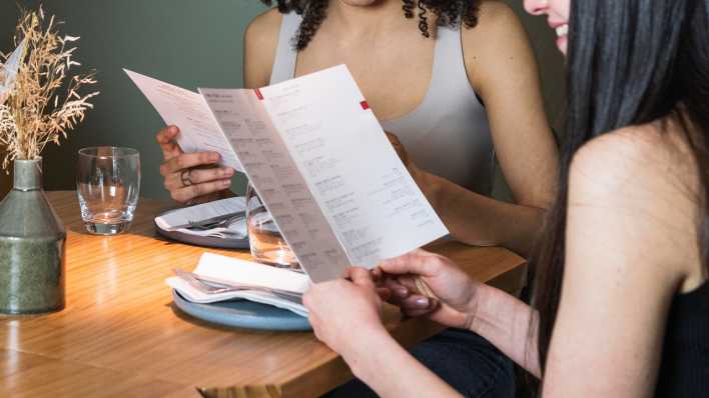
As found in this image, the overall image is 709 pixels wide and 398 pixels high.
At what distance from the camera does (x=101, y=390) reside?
3.51 feet

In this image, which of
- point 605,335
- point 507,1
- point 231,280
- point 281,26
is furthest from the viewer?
point 507,1

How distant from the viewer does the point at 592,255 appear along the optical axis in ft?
3.40

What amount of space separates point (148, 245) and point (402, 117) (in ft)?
2.31

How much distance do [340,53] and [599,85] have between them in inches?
48.8

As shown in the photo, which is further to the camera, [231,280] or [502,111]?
[502,111]

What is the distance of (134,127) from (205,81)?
0.33m

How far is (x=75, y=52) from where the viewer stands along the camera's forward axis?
3795 mm

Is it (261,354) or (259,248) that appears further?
(259,248)

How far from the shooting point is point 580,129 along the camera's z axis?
1128 mm

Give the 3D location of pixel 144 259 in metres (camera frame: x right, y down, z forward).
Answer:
(-0.33, 0.10, 1.61)

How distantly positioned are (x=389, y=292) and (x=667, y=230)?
0.45 metres

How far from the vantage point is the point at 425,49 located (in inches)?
87.0

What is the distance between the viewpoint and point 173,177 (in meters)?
1.93

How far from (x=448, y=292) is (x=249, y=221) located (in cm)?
35

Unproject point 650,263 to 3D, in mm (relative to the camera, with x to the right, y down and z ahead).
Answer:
(292, 64, 1011)

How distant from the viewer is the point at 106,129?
375 centimetres

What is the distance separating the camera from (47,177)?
3.95m

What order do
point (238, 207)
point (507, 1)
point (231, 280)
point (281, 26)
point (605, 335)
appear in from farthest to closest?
point (507, 1) → point (281, 26) → point (238, 207) → point (231, 280) → point (605, 335)

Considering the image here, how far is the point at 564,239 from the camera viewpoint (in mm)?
1183

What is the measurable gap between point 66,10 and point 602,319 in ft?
10.3

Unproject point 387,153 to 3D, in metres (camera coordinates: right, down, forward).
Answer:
(0.05, -0.07, 1.55)
